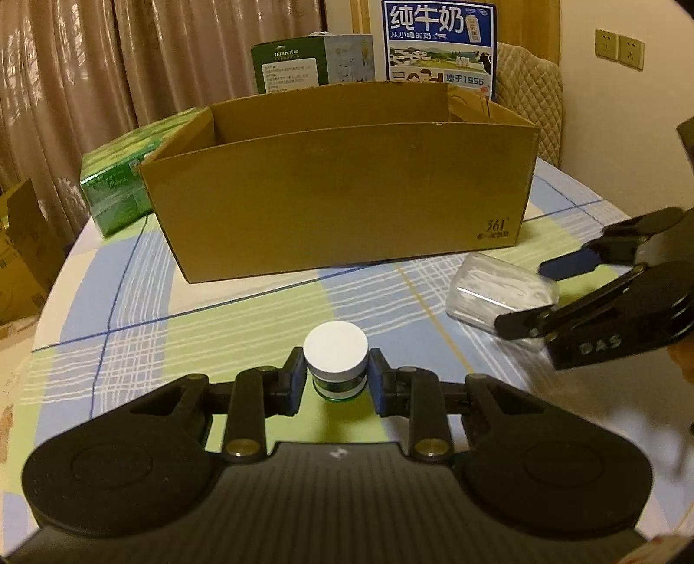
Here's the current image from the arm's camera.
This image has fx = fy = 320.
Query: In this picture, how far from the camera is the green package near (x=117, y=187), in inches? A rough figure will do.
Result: The green package near (x=117, y=187) sits about 14 in away.
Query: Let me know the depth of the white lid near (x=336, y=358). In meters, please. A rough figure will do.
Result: Estimated at 0.14 m.
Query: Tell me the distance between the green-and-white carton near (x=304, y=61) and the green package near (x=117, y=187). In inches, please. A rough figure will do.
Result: Estimated: 13 in.
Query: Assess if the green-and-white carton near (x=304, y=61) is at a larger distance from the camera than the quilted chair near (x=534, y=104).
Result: No.
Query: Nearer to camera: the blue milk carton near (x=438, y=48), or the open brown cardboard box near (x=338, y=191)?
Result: That's the open brown cardboard box.
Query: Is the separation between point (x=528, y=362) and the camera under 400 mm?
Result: Yes.
